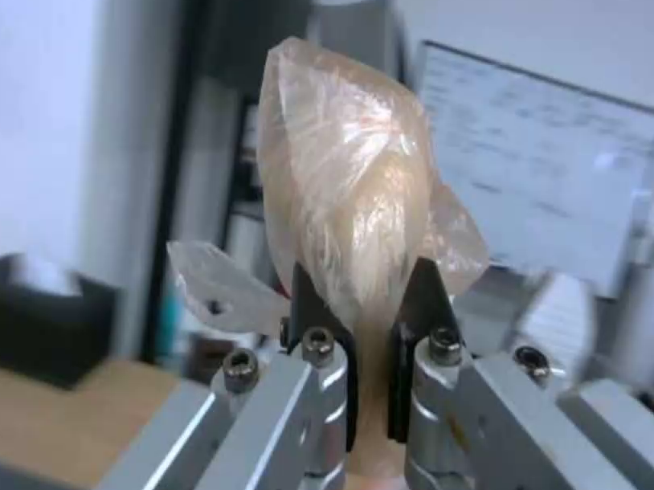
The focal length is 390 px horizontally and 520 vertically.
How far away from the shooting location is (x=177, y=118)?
0.77 m

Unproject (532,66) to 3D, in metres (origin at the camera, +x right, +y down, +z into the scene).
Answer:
(1.359, -0.889, 2.596)

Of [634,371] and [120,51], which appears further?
[634,371]

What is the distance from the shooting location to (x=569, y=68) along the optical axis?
2.59 meters

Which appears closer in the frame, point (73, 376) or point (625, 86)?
point (73, 376)

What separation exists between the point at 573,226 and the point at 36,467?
300.5 cm

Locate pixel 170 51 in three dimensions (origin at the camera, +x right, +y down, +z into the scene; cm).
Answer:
(-32.7, -30.4, 81.4)

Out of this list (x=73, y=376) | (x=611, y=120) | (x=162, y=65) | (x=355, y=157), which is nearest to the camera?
(x=355, y=157)

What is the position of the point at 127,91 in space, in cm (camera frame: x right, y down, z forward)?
(-36.5, -21.1, 70.8)

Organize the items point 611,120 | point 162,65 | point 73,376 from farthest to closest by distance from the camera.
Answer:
1. point 611,120
2. point 162,65
3. point 73,376

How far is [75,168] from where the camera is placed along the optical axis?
2.183 feet

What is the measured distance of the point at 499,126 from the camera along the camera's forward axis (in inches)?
101.20

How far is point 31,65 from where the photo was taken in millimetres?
646

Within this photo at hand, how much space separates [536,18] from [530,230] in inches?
40.98

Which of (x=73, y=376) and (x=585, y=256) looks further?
(x=585, y=256)

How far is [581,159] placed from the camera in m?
2.59

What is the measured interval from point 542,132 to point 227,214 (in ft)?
7.18

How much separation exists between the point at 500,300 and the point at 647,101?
135.9cm

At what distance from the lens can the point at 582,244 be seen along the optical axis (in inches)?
105.46

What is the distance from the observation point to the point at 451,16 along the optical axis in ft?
8.15

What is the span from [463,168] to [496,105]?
36.0 centimetres

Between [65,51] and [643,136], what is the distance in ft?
10.38

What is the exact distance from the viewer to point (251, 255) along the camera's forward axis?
1784mm
